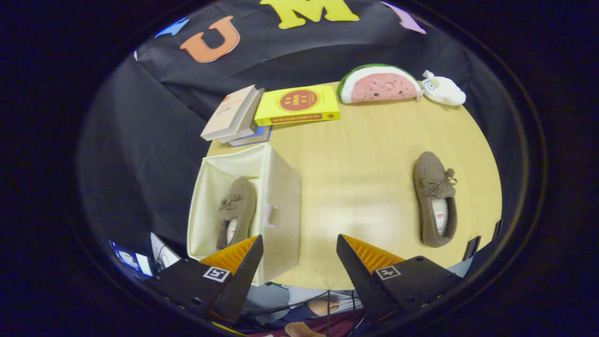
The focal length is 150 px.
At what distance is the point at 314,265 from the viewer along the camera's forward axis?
267mm

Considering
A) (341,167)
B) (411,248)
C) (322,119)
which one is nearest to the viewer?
(411,248)

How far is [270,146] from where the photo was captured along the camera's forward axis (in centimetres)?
25.1

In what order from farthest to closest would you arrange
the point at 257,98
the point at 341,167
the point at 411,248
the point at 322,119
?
1. the point at 257,98
2. the point at 322,119
3. the point at 341,167
4. the point at 411,248

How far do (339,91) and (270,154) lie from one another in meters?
0.36

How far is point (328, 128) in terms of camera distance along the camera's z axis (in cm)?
43.4

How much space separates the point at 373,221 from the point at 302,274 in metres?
0.21

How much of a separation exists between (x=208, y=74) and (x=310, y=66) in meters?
0.56

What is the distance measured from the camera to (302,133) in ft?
1.49

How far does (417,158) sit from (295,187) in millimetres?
320

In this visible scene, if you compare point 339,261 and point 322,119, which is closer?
point 339,261

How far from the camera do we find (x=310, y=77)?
0.60 metres

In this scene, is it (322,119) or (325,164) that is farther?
(322,119)

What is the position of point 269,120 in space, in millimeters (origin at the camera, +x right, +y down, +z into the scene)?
(-109, -184, 451)

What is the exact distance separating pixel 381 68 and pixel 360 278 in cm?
53.9

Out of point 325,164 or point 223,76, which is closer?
point 325,164

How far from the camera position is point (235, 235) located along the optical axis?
0.922 ft

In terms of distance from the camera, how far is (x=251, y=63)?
0.51m

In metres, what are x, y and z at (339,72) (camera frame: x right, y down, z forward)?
(0.169, -0.538, 0.552)

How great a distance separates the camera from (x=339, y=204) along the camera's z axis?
31.6 cm

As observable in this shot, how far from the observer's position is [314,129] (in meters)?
0.45

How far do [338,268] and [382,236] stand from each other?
12.0 cm

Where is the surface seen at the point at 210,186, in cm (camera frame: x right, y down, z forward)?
(-22.8, 4.2, 31.5)
